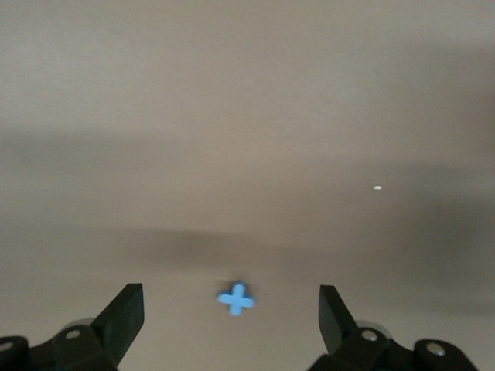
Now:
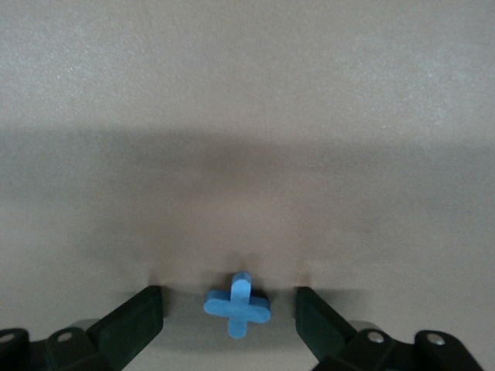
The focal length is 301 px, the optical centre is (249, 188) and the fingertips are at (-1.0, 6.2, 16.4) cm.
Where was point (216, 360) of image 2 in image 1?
[222, 327]
